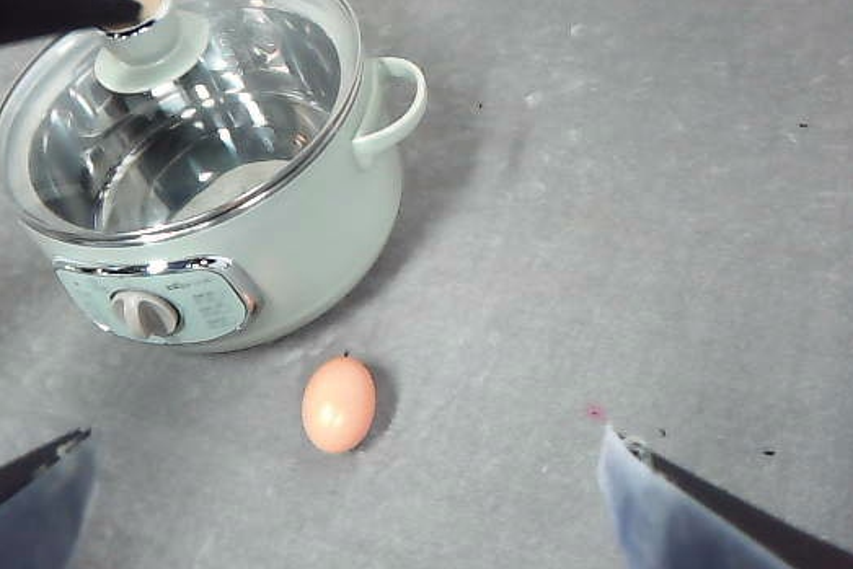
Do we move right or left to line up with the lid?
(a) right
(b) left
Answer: b
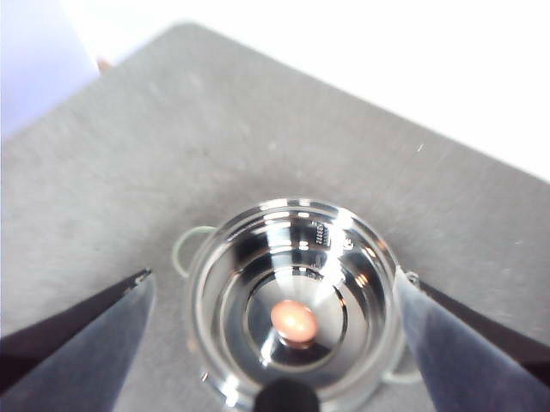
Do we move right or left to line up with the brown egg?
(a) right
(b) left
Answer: a
